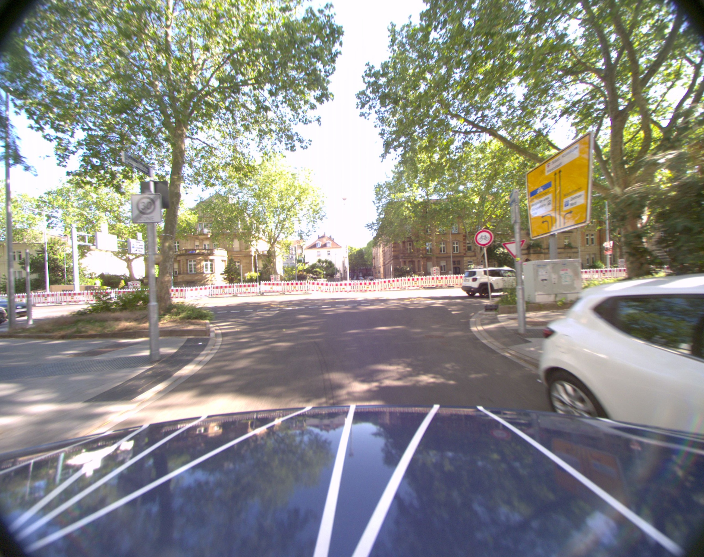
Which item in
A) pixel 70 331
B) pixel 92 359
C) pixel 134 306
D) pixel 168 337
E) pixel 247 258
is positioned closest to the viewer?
pixel 92 359

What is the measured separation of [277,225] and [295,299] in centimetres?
2318

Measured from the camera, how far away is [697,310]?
1.60 metres

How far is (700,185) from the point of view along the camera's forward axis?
13.1 feet

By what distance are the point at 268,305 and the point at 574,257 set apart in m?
57.2

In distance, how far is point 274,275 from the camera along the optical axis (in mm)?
35835

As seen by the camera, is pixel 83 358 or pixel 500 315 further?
pixel 500 315

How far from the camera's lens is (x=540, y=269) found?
8435 mm

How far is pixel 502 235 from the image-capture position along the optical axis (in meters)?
45.0

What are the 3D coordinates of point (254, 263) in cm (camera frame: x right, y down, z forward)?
(-1830, -322, 4591)

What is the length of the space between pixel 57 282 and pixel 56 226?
12.2 meters

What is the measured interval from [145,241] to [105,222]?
4.26 meters

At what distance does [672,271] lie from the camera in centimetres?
521

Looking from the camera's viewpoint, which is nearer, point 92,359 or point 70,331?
point 92,359

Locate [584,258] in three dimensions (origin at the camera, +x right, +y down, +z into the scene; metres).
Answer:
(44.29, -4.27, 47.28)

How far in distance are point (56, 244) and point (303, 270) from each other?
39.2 meters

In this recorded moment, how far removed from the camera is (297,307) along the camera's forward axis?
47.6 feet

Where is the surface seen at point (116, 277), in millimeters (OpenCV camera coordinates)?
(-44263, -757, 46235)

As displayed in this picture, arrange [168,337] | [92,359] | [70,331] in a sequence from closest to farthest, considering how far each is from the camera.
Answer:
1. [92,359]
2. [168,337]
3. [70,331]

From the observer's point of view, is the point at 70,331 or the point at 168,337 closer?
the point at 168,337

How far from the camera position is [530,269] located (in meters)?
8.63

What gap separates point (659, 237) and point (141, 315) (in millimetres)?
15354

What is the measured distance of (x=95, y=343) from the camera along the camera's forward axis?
7091 millimetres
